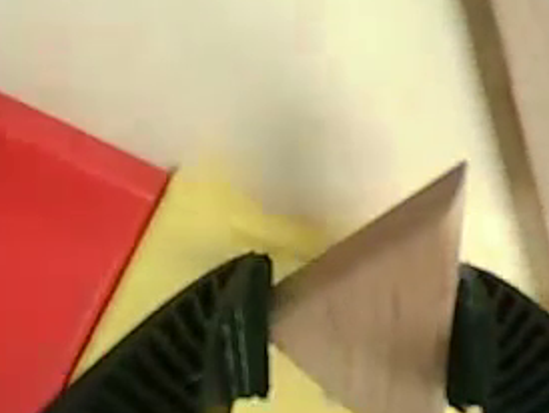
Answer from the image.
Is the yellow triangle at (175,247) nearer than 8.3 cm to the camera or not?
Nope.
Quick one: depth of the square wooden tray at (519,19)? Give it in centimetres.
11.3
which is nearer, point (79,327) or point (205,373)
point (205,373)
I'd like to know the distance between the square wooden tray at (519,19) and point (471,87). Give it in centimetres.
1.3
Which is nearer to us in this shot, point (471,87) or point (171,411)?
point (171,411)
Depth estimate for point (329,161), please. Give it in centimetres.
13.0
Range to point (193,23)? Give it in centimetres.
12.2
